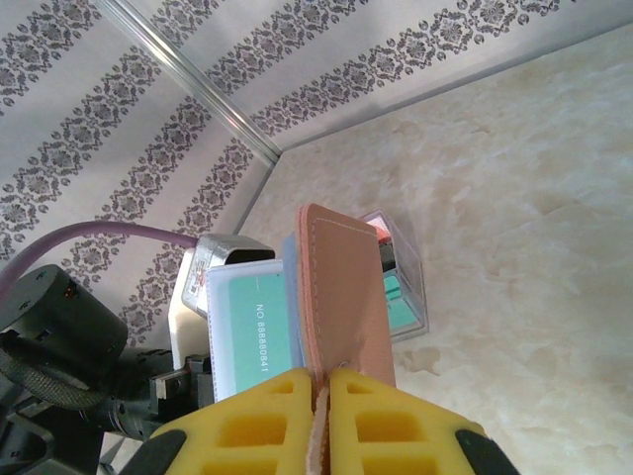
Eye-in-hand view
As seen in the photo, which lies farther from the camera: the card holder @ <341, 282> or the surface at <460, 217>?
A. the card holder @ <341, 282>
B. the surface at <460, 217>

B. the surface at <460, 217>

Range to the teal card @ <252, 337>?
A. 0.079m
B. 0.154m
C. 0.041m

B. 0.154m

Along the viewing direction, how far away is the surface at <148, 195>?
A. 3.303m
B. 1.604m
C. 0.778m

C. 0.778m

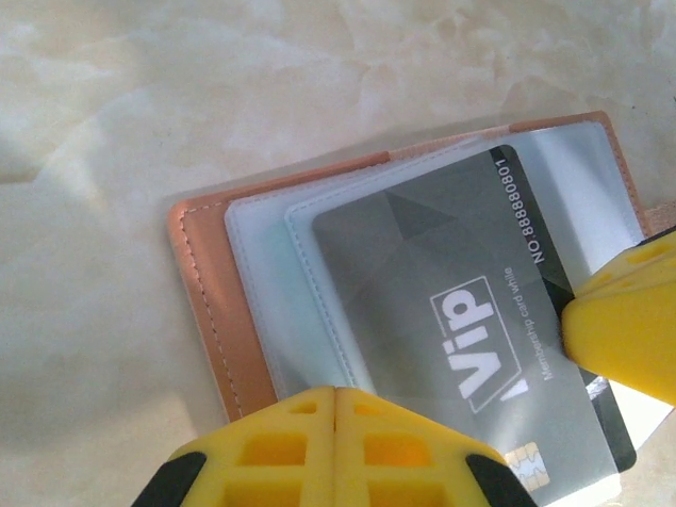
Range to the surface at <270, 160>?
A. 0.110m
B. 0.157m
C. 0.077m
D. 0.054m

A. 0.110m

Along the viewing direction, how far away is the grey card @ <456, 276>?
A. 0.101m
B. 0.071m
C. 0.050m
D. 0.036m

A. 0.101m

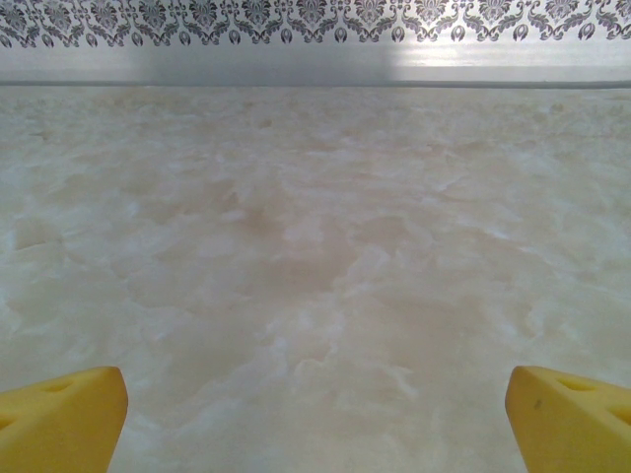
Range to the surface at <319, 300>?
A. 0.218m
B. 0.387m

A. 0.218m

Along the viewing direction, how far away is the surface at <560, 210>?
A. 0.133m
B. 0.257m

B. 0.257m

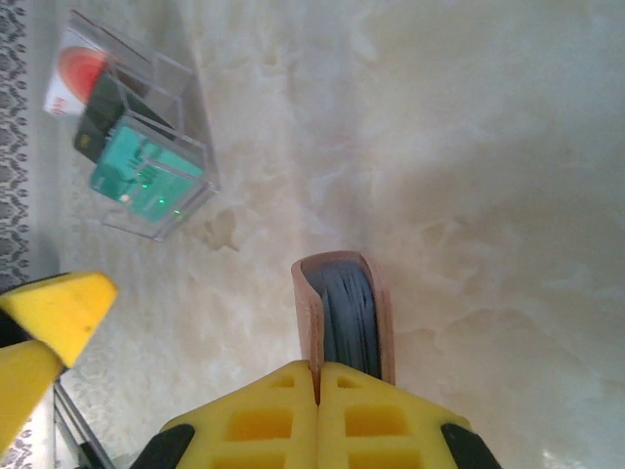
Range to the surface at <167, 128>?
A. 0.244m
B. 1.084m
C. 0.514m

A. 0.244m

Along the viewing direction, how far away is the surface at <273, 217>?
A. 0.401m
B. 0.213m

B. 0.213m

